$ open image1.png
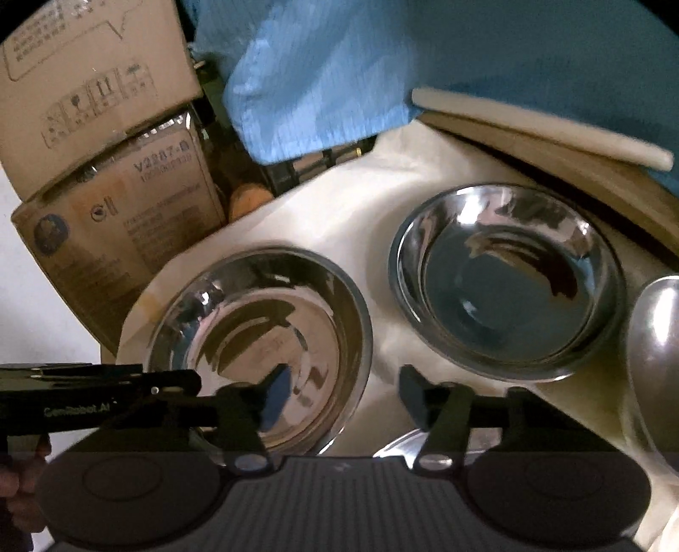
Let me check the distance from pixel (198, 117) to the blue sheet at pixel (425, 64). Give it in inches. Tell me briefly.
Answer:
About 7.7 inches apart.
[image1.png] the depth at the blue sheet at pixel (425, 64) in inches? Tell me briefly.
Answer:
Around 7.8 inches.
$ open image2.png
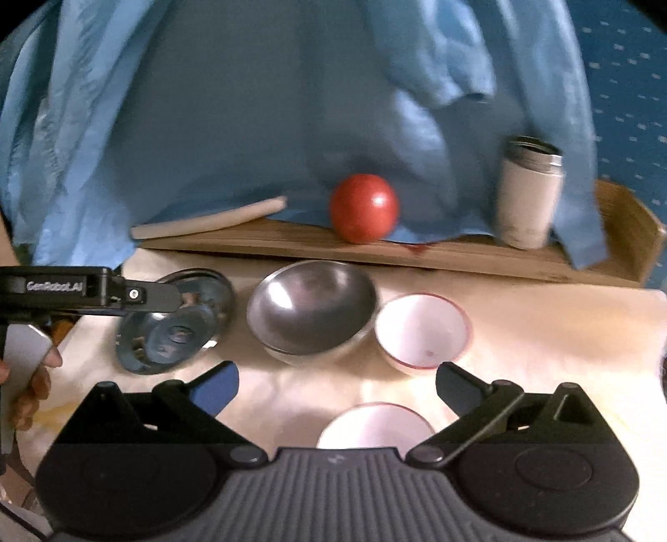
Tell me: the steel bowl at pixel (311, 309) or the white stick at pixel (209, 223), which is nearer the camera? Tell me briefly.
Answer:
The steel bowl.
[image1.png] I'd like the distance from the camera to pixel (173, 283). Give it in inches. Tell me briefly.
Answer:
9.0 inches.
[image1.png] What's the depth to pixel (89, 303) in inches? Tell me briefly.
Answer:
Roughly 9.4 inches.
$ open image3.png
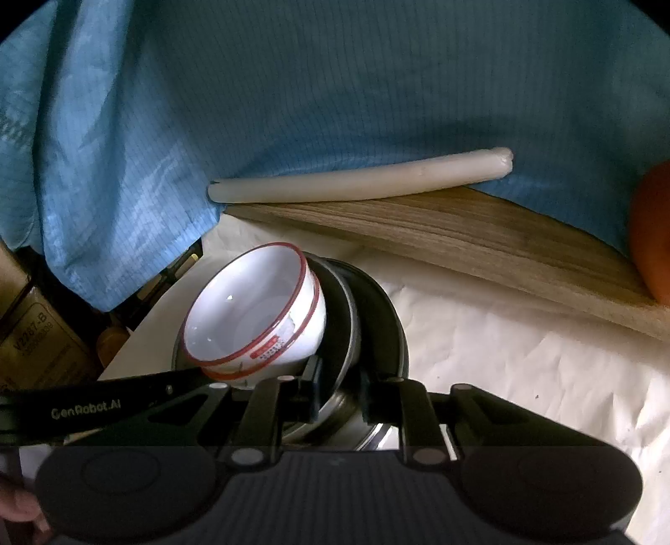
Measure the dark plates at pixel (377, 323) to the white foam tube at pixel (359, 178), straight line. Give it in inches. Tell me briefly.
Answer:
About 3.8 inches, straight-line.
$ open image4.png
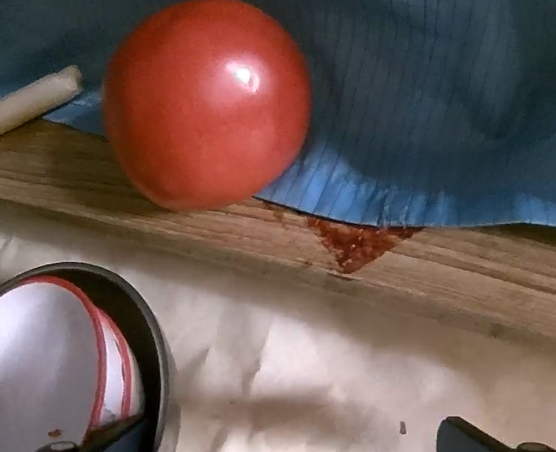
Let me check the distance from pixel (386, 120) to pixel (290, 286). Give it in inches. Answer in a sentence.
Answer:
The distance is about 3.2 inches.
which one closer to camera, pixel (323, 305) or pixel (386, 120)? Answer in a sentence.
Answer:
That would be pixel (386, 120).
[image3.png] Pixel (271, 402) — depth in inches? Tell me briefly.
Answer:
Maybe 3.0 inches.
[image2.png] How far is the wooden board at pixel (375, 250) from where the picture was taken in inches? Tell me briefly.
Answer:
Roughly 11.6 inches from the viewpoint.
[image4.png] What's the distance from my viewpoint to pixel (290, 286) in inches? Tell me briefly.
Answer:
Roughly 7.5 inches.
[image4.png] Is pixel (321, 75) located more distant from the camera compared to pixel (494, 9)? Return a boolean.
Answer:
True
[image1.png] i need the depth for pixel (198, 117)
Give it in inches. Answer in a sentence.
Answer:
The camera is 8.5 inches from pixel (198, 117).
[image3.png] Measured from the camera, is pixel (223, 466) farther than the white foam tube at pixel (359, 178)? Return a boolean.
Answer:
False
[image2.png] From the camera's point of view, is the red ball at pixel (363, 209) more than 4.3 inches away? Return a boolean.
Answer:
True
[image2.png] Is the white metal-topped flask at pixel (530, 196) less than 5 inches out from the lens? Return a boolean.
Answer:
False
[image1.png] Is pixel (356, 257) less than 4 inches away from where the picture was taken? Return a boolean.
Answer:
False
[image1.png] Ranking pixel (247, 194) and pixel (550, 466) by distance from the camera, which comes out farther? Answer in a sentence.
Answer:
Pixel (247, 194) is further away.
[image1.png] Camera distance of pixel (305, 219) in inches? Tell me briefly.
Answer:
9.5 inches, roughly.
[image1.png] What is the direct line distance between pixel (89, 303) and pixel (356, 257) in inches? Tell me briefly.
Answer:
Somewhere around 10.7 inches.
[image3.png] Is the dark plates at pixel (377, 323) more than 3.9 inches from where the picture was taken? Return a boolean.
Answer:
True
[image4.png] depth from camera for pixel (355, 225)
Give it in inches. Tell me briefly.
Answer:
About 5.4 inches.
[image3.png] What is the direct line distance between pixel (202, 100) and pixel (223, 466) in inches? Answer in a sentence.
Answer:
I'd say 9.3 inches.
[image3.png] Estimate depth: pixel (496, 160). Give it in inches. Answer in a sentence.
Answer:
It's 5.9 inches away.
